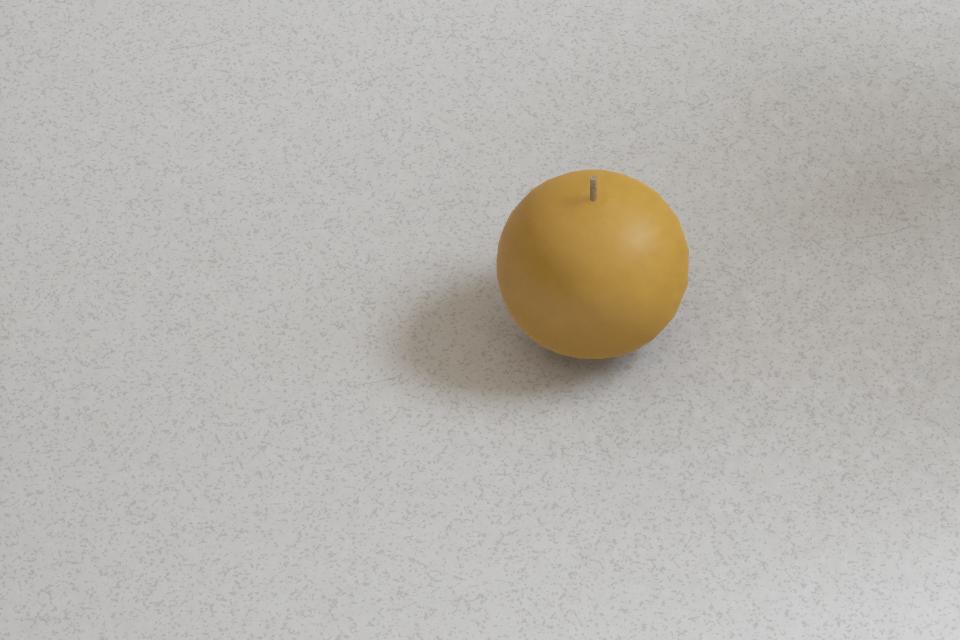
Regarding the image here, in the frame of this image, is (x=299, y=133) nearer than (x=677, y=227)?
No

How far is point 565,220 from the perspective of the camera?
1.25m

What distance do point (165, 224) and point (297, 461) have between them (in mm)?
136

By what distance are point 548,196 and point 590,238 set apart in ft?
0.09

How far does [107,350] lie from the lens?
129.7 cm

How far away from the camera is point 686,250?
127.2cm

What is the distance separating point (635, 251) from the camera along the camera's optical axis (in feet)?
4.09

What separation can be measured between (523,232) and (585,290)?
0.107 ft

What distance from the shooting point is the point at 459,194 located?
4.442 ft

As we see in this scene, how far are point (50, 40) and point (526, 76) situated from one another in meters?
0.19

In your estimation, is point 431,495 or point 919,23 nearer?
point 431,495

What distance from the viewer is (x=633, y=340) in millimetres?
1263

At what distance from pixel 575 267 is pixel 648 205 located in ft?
0.12

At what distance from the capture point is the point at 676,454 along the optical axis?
1.25 m

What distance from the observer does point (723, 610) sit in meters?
1.20

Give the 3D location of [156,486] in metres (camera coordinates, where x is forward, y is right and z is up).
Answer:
(1.248, -0.114, -0.059)

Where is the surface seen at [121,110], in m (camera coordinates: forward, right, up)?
(1.392, -0.141, 0.082)

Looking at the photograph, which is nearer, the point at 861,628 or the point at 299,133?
the point at 861,628

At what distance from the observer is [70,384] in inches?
50.57

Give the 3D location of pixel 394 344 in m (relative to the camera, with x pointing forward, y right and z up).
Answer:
(1.297, -0.031, -0.009)

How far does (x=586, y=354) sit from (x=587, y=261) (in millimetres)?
40
